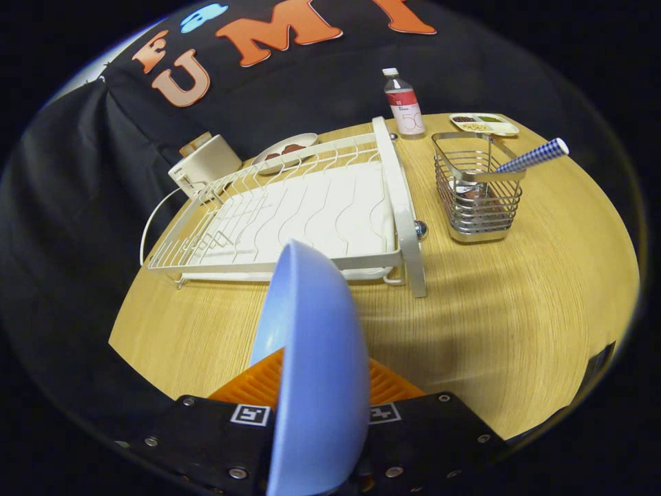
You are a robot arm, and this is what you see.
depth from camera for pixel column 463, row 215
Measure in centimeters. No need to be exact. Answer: 20 centimeters.
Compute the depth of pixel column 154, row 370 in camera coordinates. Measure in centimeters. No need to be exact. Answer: 23 centimeters.
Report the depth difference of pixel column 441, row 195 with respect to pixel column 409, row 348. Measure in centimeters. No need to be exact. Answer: 7 centimeters.
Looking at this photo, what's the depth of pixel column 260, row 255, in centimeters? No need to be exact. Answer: 31 centimeters.
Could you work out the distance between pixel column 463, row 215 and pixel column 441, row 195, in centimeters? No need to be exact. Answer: 5 centimeters.
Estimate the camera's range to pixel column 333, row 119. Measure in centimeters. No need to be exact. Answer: 61 centimeters.
